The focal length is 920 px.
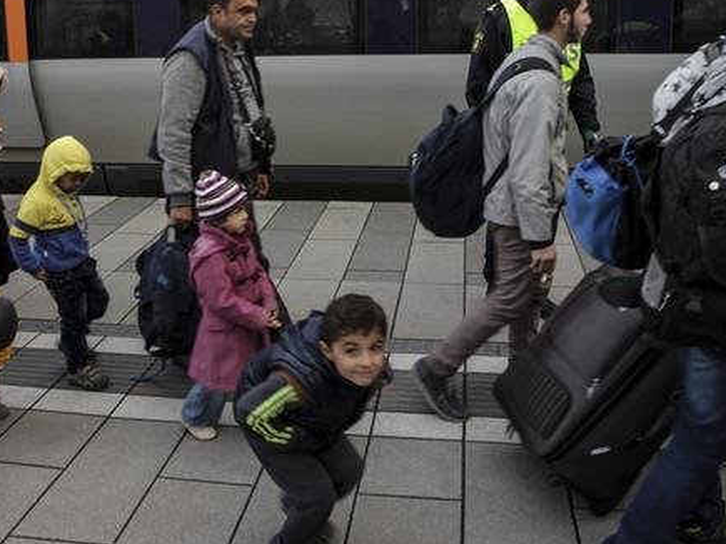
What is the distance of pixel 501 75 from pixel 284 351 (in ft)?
4.77

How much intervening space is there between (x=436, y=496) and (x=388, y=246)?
3.35 meters

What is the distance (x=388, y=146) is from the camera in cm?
739

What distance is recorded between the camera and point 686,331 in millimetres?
2287

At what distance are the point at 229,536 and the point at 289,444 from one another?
0.65 metres

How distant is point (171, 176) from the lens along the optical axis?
3879mm

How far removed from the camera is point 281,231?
22.8 ft

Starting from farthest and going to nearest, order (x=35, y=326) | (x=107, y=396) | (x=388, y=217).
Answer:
(x=388, y=217) → (x=35, y=326) → (x=107, y=396)

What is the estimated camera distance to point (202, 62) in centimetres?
386

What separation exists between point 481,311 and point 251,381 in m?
1.30

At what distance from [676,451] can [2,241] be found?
10.4 ft

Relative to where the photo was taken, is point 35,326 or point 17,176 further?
point 17,176

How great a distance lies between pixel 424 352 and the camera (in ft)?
15.4

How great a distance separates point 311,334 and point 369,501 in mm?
935

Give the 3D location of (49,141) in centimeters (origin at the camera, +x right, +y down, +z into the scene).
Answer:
(-273, -115, 798)

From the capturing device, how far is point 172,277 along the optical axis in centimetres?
383

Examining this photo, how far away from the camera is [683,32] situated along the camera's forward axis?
681cm

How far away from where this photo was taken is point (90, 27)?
761 cm

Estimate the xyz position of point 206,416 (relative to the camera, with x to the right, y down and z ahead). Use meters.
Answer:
(-0.64, 0.59, 3.80)

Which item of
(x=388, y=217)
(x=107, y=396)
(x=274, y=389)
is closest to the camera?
(x=274, y=389)

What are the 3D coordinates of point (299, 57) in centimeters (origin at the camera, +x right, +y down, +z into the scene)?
(-51, -173, 731)

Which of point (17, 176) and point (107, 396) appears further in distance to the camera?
point (17, 176)
